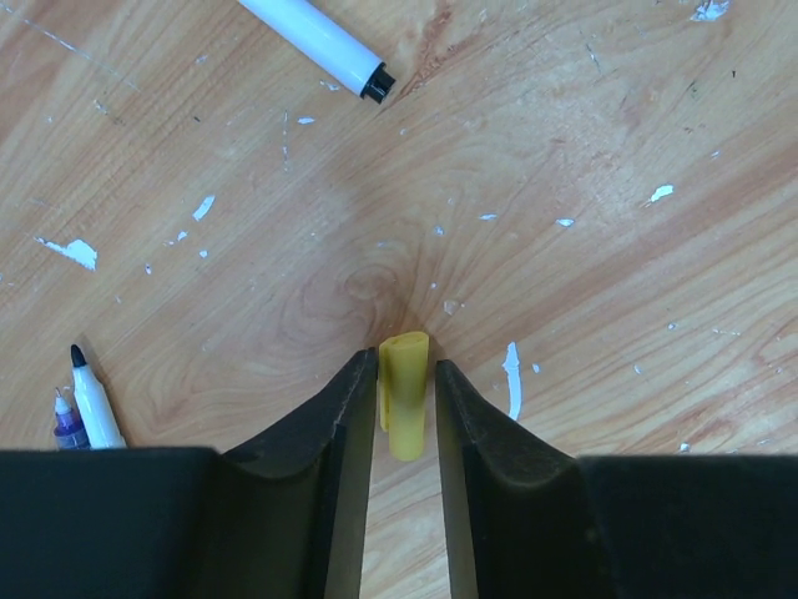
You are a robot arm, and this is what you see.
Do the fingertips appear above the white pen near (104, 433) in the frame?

yes

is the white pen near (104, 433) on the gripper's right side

no

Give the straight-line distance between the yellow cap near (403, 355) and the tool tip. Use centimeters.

roughly 1.0 cm

